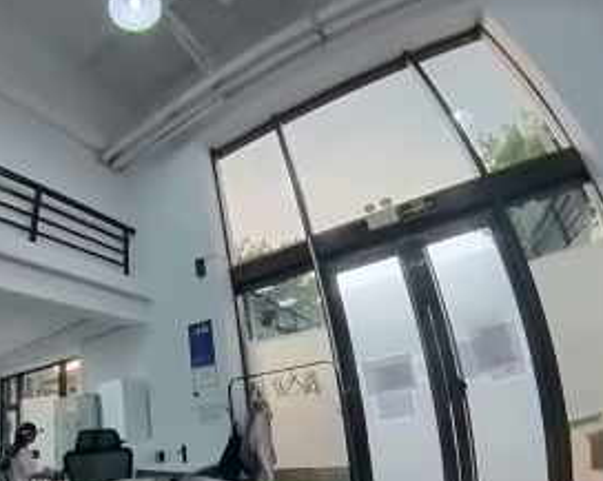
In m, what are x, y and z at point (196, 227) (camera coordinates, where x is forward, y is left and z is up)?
(3.480, 1.094, 0.166)

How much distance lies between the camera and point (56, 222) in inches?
108.13

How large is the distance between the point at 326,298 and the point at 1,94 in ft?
12.993

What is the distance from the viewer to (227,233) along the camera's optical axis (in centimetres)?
358.2

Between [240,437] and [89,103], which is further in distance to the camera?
[89,103]

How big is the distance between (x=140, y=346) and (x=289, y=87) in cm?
323.4

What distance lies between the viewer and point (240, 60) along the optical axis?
3.466 m

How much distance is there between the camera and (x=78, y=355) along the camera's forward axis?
3.433 meters

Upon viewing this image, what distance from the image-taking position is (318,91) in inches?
150.32

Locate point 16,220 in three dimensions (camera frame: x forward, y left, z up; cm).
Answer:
(231.8, 249.0, 31.0)

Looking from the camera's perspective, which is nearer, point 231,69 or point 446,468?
point 446,468

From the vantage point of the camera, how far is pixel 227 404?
8.668ft

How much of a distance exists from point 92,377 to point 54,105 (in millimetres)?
3404

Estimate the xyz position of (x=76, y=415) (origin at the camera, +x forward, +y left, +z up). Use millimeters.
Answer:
(2585, 2246, -1794)

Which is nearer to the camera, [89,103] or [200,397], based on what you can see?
[200,397]

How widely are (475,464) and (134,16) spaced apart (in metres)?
4.695

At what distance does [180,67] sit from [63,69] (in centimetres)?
150.8

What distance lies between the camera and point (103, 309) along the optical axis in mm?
2713

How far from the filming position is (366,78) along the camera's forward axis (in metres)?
3.689

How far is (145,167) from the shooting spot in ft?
13.562

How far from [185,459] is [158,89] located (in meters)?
4.560
